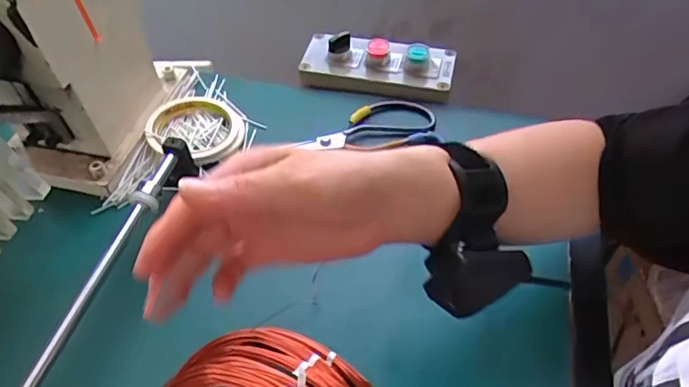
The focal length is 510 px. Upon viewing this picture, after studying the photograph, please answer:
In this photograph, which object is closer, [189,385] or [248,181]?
[248,181]

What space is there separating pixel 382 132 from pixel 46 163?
336mm

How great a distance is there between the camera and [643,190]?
30.4cm

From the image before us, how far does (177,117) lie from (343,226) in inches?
13.90

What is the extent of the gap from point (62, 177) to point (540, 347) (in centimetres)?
44.9

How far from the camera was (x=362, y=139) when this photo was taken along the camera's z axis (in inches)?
21.58

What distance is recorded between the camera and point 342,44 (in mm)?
610

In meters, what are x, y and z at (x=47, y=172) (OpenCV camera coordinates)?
(-0.285, -0.020, 0.491)

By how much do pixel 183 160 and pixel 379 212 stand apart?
282 millimetres

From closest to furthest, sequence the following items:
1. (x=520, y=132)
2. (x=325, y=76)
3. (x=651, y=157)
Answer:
(x=651, y=157) → (x=520, y=132) → (x=325, y=76)

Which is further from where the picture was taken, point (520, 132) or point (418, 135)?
point (418, 135)

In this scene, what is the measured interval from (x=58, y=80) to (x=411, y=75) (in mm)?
355

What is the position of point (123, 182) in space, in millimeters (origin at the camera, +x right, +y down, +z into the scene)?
(-213, -10, 493)

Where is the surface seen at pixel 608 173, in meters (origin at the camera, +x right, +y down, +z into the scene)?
(0.169, -0.013, 0.329)

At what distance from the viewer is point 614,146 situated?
0.33m

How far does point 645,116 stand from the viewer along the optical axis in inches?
13.01

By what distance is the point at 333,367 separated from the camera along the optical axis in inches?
14.74

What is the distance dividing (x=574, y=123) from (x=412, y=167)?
15.5 cm

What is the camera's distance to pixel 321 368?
36.8cm

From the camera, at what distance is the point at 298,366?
0.37 m

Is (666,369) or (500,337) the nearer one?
(666,369)

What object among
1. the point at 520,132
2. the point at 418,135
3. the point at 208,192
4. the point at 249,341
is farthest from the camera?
the point at 418,135

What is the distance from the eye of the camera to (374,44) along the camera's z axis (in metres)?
0.58
